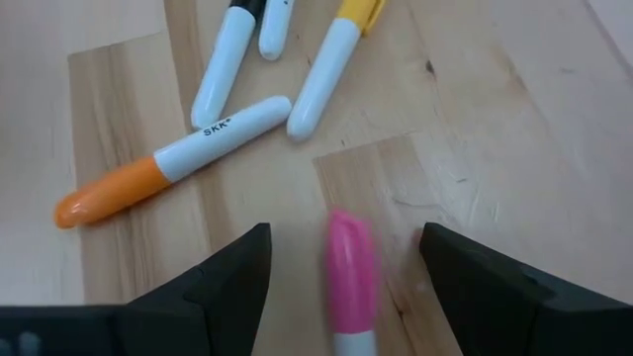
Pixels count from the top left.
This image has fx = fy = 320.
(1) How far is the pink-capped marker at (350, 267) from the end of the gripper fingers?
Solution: roughly 1.3 cm
